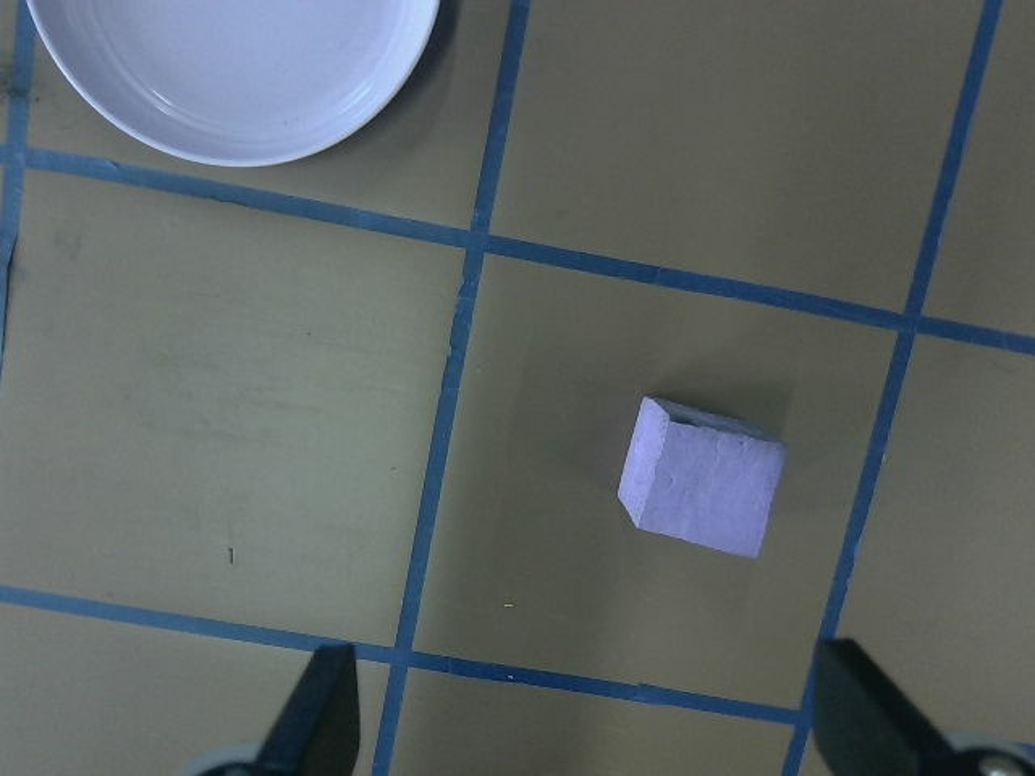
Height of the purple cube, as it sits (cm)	5.9
